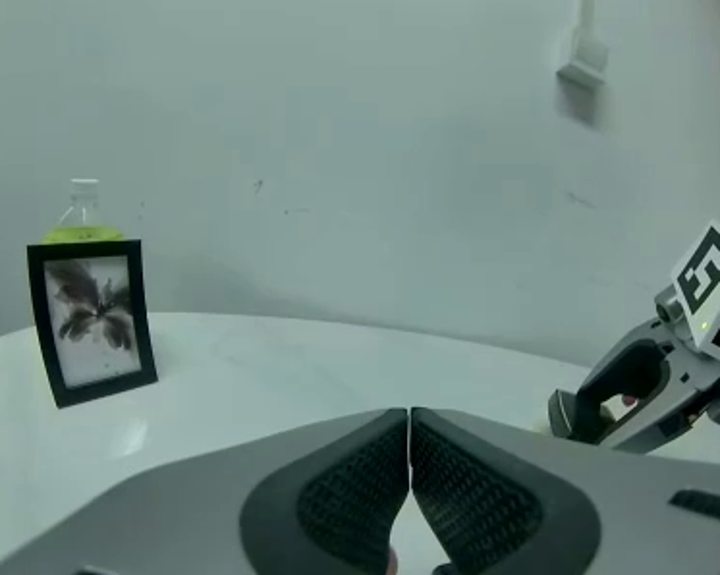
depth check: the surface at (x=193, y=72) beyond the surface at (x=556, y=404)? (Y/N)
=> Y
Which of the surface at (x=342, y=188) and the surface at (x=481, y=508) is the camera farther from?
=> the surface at (x=342, y=188)
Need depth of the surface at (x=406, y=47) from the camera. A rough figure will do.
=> roughly 409 mm
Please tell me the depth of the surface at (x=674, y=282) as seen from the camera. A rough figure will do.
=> roughly 153 mm
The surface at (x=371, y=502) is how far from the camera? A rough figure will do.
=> roughly 85 mm
